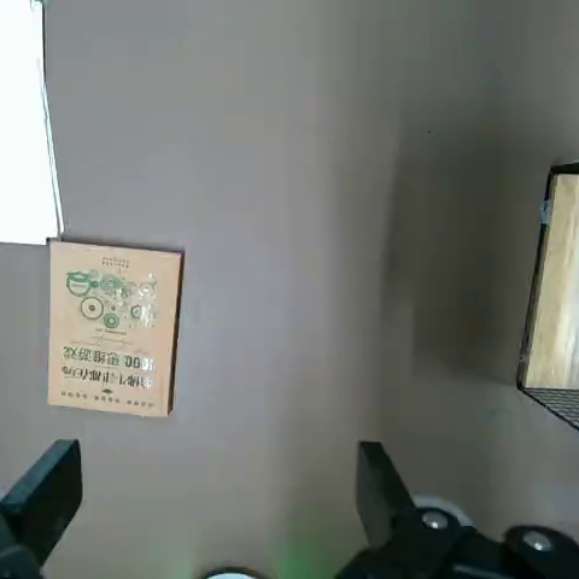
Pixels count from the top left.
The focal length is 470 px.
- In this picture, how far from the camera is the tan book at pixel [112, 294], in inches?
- about 24.6 inches
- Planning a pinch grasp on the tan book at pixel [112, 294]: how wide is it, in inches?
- about 6.8 inches
